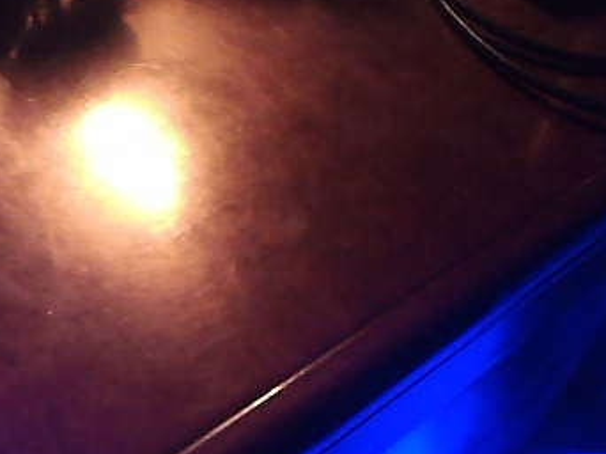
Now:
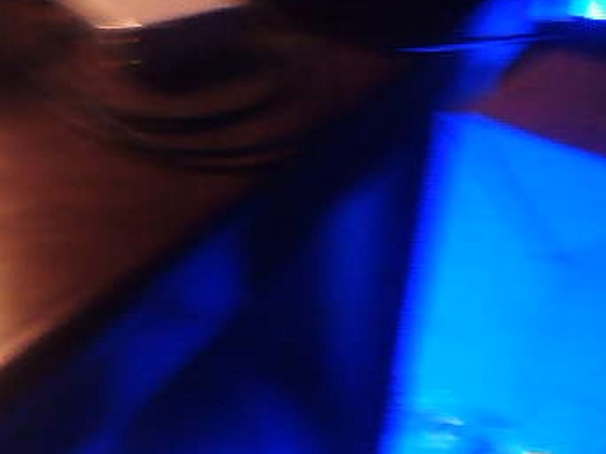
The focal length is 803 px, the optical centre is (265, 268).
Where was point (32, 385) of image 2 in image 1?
[407, 371]
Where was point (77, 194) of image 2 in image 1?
[451, 132]
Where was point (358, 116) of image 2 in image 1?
out of view
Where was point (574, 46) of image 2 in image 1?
out of view
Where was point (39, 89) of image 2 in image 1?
out of view
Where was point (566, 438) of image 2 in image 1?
out of view
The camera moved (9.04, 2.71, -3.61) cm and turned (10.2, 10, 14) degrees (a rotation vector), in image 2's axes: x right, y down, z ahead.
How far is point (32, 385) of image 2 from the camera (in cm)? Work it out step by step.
In image 1: (407, 371)
Lens distortion: small
Without the rotation = (407, 371) rotated by (-10.2, -10, -14) degrees = (308, 495)
Shift in x = 308 - 32 = 276 px
Pixels from centre = 308 - 265 = 43 px
Depth = (focal length * move right - pixels from centre * move ahead) / shift = (803 * 9.04 - 43 * (-3.61)) / 276 = (7259.12 - (-155.23)) / 276 = 7414.35 / 276 = 26.9 cm
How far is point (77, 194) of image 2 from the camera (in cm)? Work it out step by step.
In image 1: (451, 132)
Lens distortion: small
Without the rotation = (451, 132) rotated by (-10.2, -10, -14) degrees = (287, 254)
Shift in x = 287 - 77 = 210 px
Pixels from centre = 287 - 265 = 22 px
Depth = (focal length * move right - pixels from centre * move ahead) / shift = (803 * 9.04 - 22 * (-3.61)) / 210 = (7259.12 - (-79.42)) / 210 = 7338.54 / 210 = 34.9 cm
